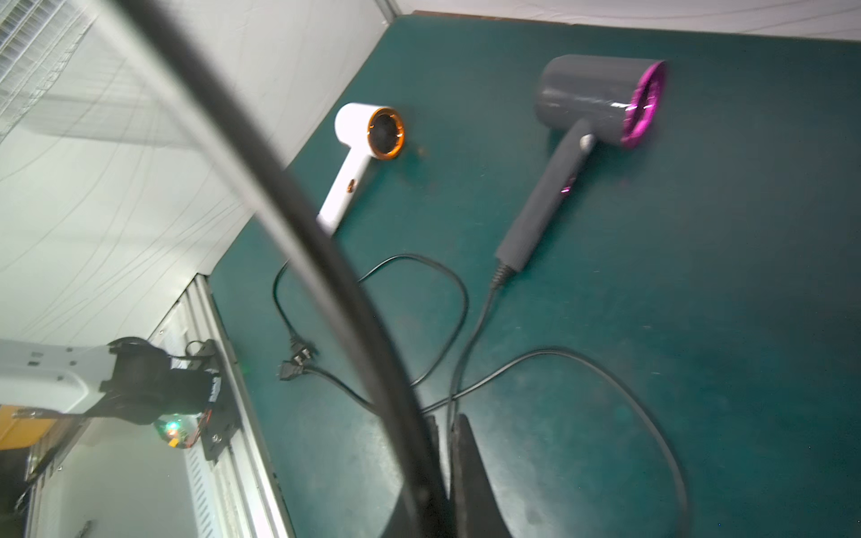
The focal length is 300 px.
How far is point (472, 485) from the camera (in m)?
0.065
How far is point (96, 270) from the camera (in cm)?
58.6
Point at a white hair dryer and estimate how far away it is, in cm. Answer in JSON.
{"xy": [369, 126], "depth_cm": 47.9}
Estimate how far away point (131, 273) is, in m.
0.623
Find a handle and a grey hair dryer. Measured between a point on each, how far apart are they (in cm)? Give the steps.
Handle: at (524, 234), depth: about 33.0 cm
Grey hair dryer: at (599, 94), depth: about 31.5 cm
Gap across the image: about 15.3 cm
Depth gap = 33.0 - 31.5 = 1.5 cm
Straight-line distance = sqrt(gap across the image^2 + depth gap^2) = sqrt(15.3^2 + 1.5^2) = 15.4 cm
